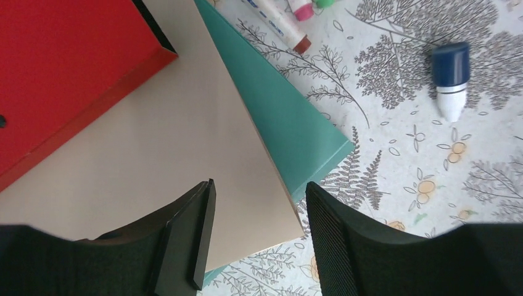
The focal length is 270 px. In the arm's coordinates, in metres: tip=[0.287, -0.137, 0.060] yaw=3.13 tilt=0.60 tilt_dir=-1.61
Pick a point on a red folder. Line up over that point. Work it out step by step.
Red folder: at (84, 47)
Spot straight below the gripper: (258, 171)
Offset right in the picture ≈ -0.097 m
Offset up in the picture ≈ 0.074 m
Picture right, in the arm's axes = (cos(yaw), sin(yaw)) = (cos(3.13), sin(3.13)) = (-1.000, 0.012)
Picture up, in the arm's axes = (-sin(yaw), cos(yaw)) = (-0.012, -1.000)
Move = offset right × picture right + offset up × picture up = -0.097 × (-1.000, 0.012) + 0.074 × (-0.012, -1.000) = (0.096, -0.075) m
Target = tip + move = (0.287, -0.137) + (0.096, -0.075) = (0.383, -0.212) m
Length of the move = √(0.096² + (-0.075)²) = 0.122 m
Already lined up (within 0.02 m)? 0.122 ≥ 0.02, so no
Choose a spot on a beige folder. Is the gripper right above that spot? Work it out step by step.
Beige folder: at (175, 138)
Spot straight below the gripper: (258, 171)
Offset right in the picture ≈ -0.053 m
Offset up in the picture ≈ 0.020 m
Picture right, in the arm's axes = (cos(yaw), sin(yaw)) = (cos(3.13), sin(3.13)) = (-1.000, 0.012)
Picture up, in the arm's axes = (-sin(yaw), cos(yaw)) = (-0.012, -1.000)
Move = offset right × picture right + offset up × picture up = -0.053 × (-1.000, 0.012) + 0.020 × (-0.012, -1.000) = (0.053, -0.021) m
Target = tip + move = (0.287, -0.137) + (0.053, -0.021) = (0.340, -0.158) m
Length of the move = √(0.053² + (-0.021)²) = 0.057 m
Lined up (within 0.02 m)? 0.057 ≥ 0.02, so no
